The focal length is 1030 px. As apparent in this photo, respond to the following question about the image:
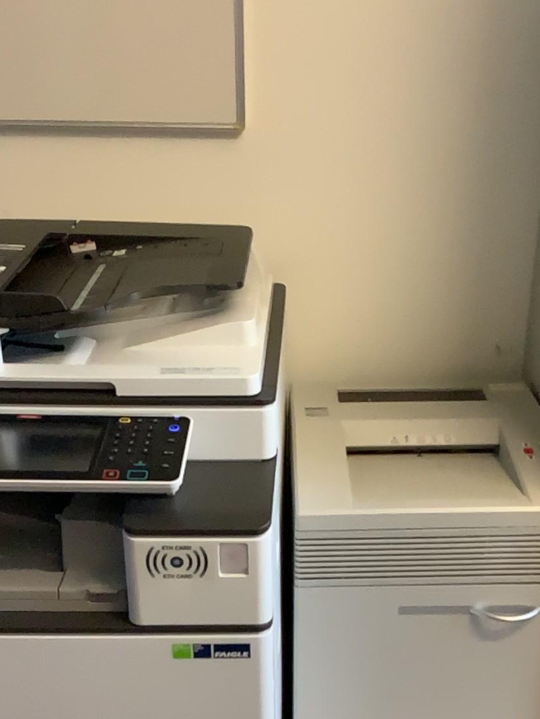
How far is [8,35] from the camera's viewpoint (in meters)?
1.71

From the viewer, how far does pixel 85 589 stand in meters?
1.36

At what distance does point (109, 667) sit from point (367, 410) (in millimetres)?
656

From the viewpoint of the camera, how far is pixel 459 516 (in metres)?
1.50

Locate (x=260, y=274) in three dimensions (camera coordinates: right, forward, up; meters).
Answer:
(-0.02, 1.85, 0.15)

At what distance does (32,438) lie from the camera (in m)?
1.34

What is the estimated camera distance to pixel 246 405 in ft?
4.60

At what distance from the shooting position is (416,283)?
1877 millimetres

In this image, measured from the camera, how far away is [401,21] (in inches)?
67.3

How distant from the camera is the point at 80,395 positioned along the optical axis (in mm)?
1406

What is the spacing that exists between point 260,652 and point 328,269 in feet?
2.53

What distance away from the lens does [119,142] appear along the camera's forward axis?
5.84ft

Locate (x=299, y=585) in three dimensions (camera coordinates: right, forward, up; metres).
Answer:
(0.04, 1.54, -0.34)

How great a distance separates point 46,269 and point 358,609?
69 cm

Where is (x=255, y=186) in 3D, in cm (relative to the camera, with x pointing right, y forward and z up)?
(-2, 182, 30)
